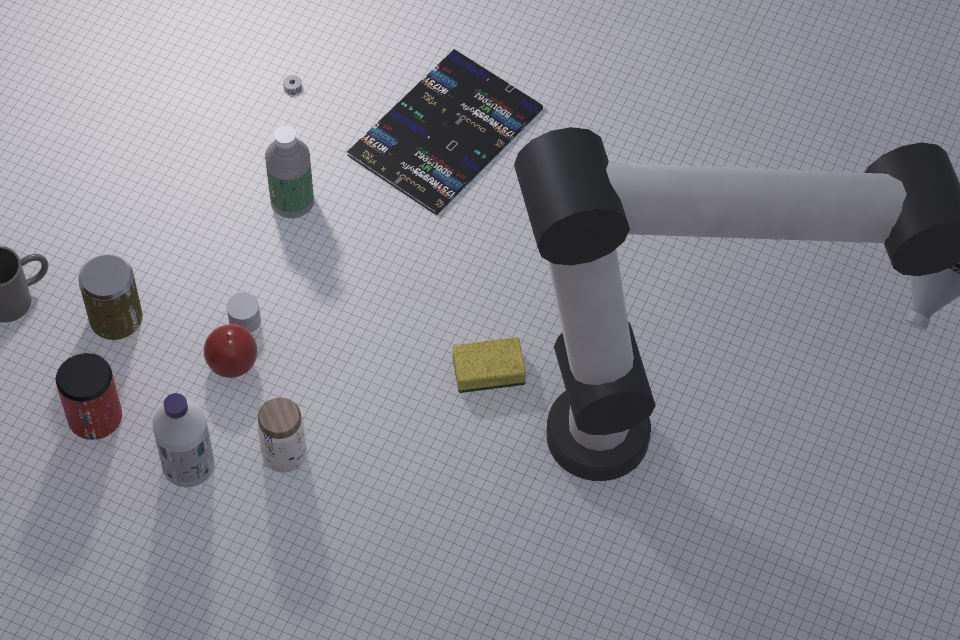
Checking: how far is the sponge at (489, 365) from my camera right now?
[A] 3.00 m
[B] 1.44 m
[A] 3.00 m
So how far away from us is the book at (445, 131) in this picture?
[A] 3.24 m
[B] 2.25 m
[A] 3.24 m
If I'm looking through this camera, how far away is the cylinder at (244, 311)?
[A] 3.03 m
[B] 7.46 m
[C] 11.69 m
[D] 4.76 m
[A] 3.03 m
Any idea how far the cylinder at (244, 311) is from the spot at (614, 358)?
[A] 0.58 m
[B] 1.01 m
[C] 0.33 m
[D] 0.19 m
[A] 0.58 m
At what distance from the camera does the spot at (35, 278) appear?
[A] 3.07 m
[B] 6.50 m
[A] 3.07 m
